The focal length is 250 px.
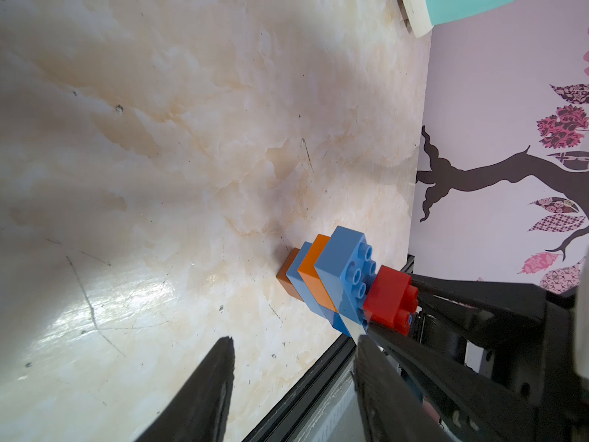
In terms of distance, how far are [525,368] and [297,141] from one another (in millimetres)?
198

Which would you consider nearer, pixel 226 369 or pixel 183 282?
pixel 226 369

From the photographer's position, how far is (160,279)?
13.0 centimetres

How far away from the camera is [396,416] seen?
62 mm

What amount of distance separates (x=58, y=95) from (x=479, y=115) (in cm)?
76.5

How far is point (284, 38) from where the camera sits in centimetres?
17.9

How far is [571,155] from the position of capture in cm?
52.6

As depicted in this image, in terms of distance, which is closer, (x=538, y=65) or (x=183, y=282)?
(x=183, y=282)

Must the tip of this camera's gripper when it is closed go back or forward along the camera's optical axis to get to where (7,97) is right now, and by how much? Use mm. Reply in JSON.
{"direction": "back", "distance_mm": 18}

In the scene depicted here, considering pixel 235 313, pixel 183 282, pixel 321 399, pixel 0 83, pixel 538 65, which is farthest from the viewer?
pixel 538 65

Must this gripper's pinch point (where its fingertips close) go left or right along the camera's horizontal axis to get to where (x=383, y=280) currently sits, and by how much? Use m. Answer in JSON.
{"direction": "right", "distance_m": 0.058}

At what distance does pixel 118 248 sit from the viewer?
112 millimetres

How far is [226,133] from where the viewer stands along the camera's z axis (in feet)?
0.49

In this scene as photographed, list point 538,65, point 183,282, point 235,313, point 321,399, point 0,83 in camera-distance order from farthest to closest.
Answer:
1. point 538,65
2. point 321,399
3. point 235,313
4. point 183,282
5. point 0,83

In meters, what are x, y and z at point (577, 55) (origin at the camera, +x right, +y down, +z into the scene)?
(0.583, -0.320, 0.503)

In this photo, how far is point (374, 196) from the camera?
1.269 ft

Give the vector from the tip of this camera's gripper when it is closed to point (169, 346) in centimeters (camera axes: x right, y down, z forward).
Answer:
(-6.9, 1.8, 4.2)

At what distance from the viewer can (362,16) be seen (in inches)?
10.81

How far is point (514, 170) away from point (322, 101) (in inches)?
23.39

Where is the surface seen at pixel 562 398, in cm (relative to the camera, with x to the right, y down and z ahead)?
(11.6, 7.2, 11.1)

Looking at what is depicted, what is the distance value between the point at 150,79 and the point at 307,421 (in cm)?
32.9

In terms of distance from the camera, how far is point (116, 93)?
0.335 feet

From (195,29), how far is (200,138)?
5.2 cm

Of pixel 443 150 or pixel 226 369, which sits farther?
pixel 443 150

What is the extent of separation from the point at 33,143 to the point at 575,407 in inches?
9.24

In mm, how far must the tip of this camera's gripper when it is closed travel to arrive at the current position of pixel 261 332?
117

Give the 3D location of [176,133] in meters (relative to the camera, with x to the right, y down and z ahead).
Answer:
(-0.061, -0.042, 0.125)
